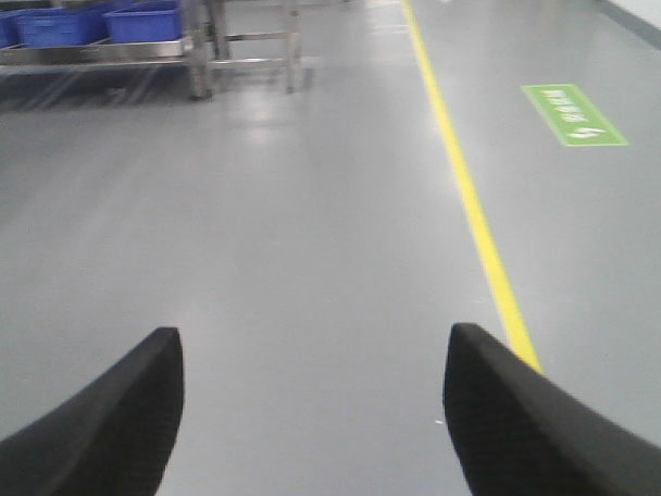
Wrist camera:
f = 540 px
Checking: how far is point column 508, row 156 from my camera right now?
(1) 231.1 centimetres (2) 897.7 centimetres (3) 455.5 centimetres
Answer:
(1)
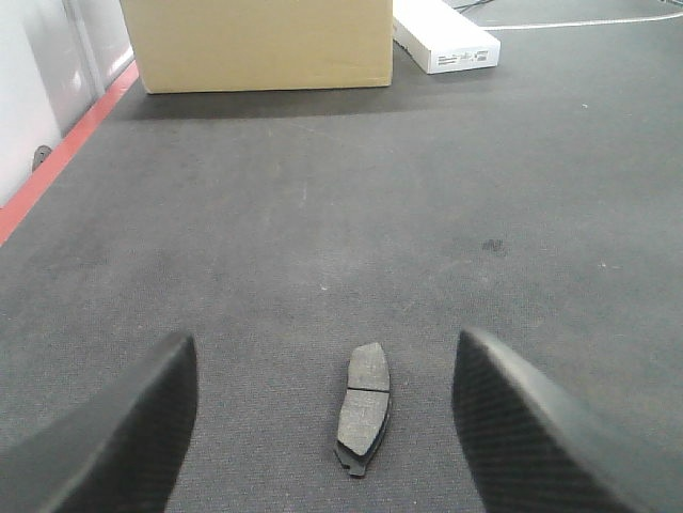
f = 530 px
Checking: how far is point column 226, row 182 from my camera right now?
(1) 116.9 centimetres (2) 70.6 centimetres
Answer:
(2)
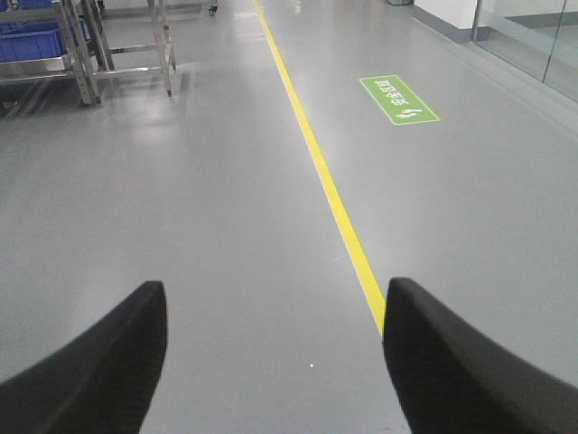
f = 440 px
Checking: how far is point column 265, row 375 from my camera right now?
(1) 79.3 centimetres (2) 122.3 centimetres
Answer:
(2)
